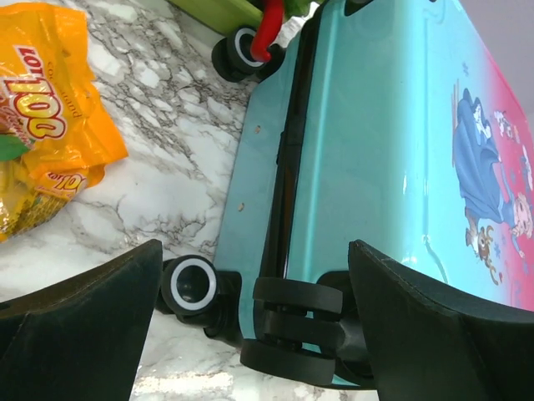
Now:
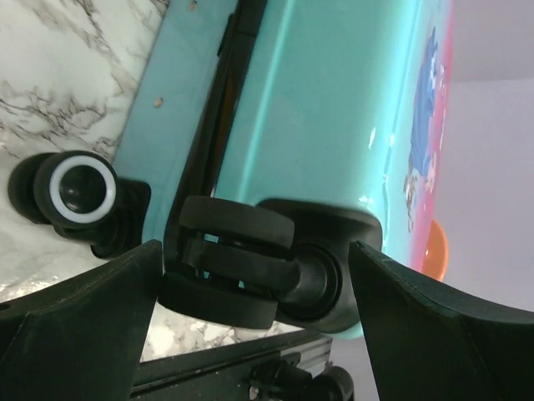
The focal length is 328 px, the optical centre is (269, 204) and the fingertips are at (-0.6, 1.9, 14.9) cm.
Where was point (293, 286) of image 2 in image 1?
[341, 344]
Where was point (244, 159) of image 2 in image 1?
[305, 238]
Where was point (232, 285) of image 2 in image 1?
[296, 346]
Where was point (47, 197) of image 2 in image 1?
[169, 293]
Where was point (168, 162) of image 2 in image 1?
[252, 252]
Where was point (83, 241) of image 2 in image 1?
[197, 325]
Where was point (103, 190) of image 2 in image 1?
[207, 282]
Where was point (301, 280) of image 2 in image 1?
[349, 338]
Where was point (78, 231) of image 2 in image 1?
[192, 317]
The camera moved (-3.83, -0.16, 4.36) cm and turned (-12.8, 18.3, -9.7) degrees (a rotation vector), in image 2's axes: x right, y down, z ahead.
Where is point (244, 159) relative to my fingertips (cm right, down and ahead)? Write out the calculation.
In image 1: (305, 238)
Lens distortion: small
With the camera's turn undone = (305, 238) rotated by (12.8, -18.3, 9.7) degrees = (199, 161)
Parallax in x = 199 − 244 = -45 px
Pixels from centre = 199 − 269 = -70 px
Depth = (focal length × move right − pixels from centre × move ahead) ÷ parallax = (328 × (-3.83) − (-70) × 4.36) ÷ (-45) = (-1256.24 − (-305.2)) ÷ (-45) = -951.04 ÷ (-45) = 21.1 cm
Right of the camera = (x − centre x) × depth ÷ focal length = (244 − 269) × 21.1 ÷ 328 = -1.6 cm
Down from the camera = (y − centre y) × depth ÷ focal length = (159 − 204) × 21.1 ÷ 328 = -2.9 cm
From the fingertips = (right, down, depth) − fingertips = (-1.6, -2.9, 21.1) − (-0.6, 1.9, 14.9) = (-1.0, -4.8, 6.2) cm
Between the fingers? no
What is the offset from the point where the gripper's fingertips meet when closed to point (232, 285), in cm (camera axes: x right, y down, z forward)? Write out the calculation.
In image 1: (296, 346)
Lens distortion: small
With the camera's turn undone = (296, 346) rotated by (12.8, -18.3, 9.7) degrees = (174, 262)
Parallax in x = 174 − 232 = -58 px
Pixels from centre = 174 − 269 = -95 px
Depth = (focal length × move right − pixels from centre × move ahead) ÷ parallax = (328 × (-3.83) − (-95) × 4.36) ÷ (-58) = (-1256.24 − (-414.2)) ÷ (-58) = -842.04 ÷ (-58) = 14.5 cm
Right of the camera = (x − centre x) × depth ÷ focal length = (232 − 269) × 14.5 ÷ 328 = -1.6 cm
Down from the camera = (y − centre y) × depth ÷ focal length = (285 − 204) × 14.5 ÷ 328 = 3.6 cm
From the fingertips = (right, down, depth) − fingertips = (-1.6, 3.6, 14.5) − (-0.6, 1.9, 14.9) = (-1.0, 1.7, -0.4) cm
Between the fingers? yes
